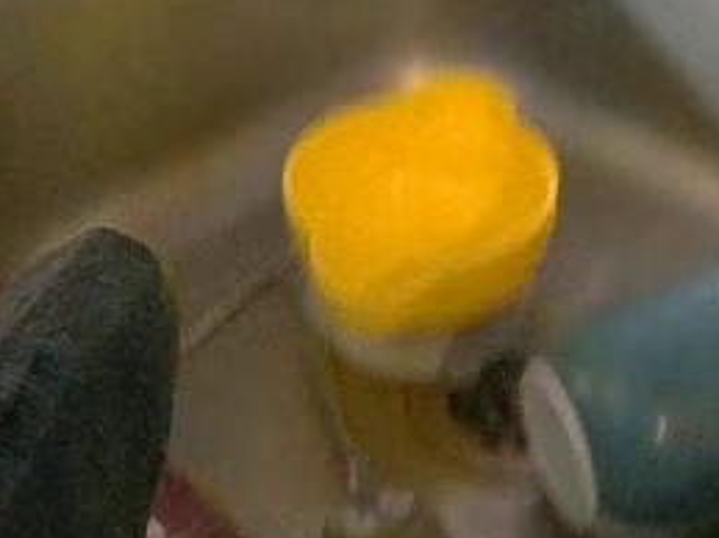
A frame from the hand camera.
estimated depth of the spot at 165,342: 3.9in
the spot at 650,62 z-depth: 19.3in
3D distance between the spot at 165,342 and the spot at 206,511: 4.2in
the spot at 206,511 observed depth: 7.8in
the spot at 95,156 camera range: 18.8in
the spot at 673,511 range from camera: 13.5in
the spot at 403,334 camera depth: 16.2in
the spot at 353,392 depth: 17.5in
